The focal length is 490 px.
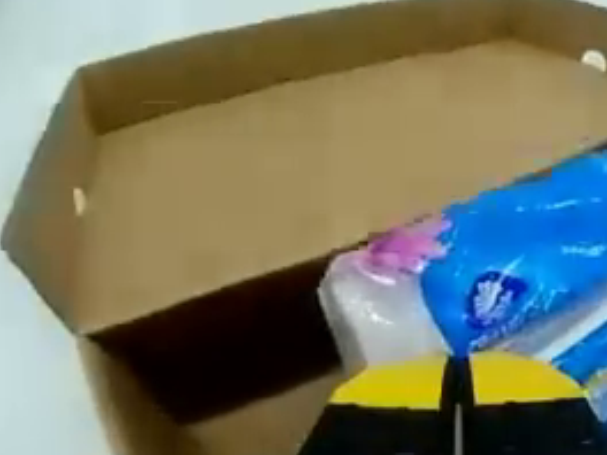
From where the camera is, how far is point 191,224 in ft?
0.600

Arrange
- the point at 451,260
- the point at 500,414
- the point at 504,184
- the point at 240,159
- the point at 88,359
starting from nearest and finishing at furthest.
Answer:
the point at 500,414 < the point at 451,260 < the point at 88,359 < the point at 504,184 < the point at 240,159

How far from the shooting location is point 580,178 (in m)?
0.138

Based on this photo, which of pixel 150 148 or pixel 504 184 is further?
pixel 150 148

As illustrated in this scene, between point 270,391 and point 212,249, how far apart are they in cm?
8.6

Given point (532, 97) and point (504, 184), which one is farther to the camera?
point (532, 97)

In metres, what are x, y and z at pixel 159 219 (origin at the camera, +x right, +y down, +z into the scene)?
(-0.058, -0.001, 0.188)

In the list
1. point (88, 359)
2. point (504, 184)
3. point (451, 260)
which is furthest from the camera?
point (504, 184)

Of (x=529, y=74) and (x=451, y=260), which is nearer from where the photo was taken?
(x=451, y=260)

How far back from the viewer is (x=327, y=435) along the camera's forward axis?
0.082m

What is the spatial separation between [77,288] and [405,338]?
0.114 m

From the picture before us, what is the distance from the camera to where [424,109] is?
232 mm

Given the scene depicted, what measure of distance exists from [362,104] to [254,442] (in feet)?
0.579

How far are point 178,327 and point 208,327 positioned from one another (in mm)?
12

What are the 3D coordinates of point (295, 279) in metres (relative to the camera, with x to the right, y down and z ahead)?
(-0.003, 0.018, 0.166)

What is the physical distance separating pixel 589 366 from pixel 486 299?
0.038m

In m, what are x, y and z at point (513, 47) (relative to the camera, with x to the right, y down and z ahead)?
(0.140, -0.122, 0.289)

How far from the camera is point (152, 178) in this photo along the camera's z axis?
214 mm

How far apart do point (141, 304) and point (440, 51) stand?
0.246 m

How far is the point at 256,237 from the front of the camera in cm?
17.1

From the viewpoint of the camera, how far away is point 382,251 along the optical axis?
131 millimetres

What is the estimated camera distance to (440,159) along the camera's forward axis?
0.627 ft

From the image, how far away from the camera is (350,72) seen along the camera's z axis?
28.3 centimetres
